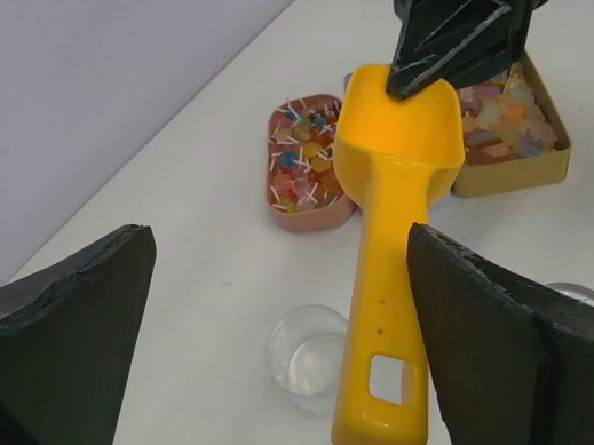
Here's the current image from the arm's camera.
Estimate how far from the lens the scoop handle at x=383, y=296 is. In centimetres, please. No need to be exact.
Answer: I'd estimate 15 centimeters.
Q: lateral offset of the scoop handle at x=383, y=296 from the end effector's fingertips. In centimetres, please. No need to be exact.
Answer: Around 3 centimeters to the right.
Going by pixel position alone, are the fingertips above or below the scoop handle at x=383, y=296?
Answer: In the 2D image, the fingertips are above the scoop handle at x=383, y=296.
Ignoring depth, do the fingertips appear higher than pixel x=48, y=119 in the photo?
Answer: No.
